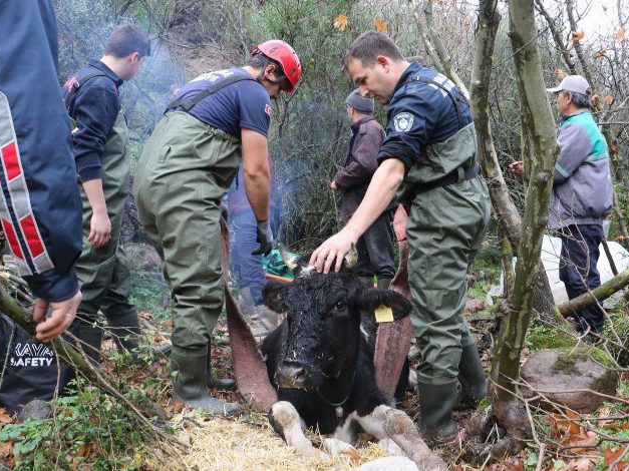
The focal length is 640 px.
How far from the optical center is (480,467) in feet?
12.8

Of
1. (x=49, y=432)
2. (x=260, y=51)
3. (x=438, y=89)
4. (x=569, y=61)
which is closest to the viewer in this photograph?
(x=49, y=432)

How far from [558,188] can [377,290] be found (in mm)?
3297

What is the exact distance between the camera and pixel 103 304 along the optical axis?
563 cm

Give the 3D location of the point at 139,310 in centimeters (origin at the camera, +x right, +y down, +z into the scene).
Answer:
(-219, 94, 811)

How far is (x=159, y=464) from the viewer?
12.3 feet

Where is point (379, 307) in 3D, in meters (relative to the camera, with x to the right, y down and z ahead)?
(0.45, 0.50, 4.48)

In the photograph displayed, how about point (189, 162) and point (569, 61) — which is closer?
point (189, 162)

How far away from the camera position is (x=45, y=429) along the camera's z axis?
11.8 feet

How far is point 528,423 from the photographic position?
3.82 metres

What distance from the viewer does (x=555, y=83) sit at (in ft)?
39.4

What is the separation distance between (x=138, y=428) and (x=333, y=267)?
1674 mm

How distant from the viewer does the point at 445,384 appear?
14.6 feet

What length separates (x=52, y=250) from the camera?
221 centimetres

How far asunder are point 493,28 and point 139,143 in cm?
651

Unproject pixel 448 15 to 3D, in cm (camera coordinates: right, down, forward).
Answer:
(278, -454, 1325)

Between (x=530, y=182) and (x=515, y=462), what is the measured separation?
1.61m

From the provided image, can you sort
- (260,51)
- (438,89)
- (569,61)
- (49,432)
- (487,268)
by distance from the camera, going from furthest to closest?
(487,268) → (569,61) → (260,51) → (438,89) → (49,432)

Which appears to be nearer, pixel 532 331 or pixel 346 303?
pixel 346 303

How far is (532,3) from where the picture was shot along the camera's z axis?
10.5 feet

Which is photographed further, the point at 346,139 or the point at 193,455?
the point at 346,139

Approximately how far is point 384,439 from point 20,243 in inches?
116

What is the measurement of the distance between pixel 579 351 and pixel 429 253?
1539 millimetres
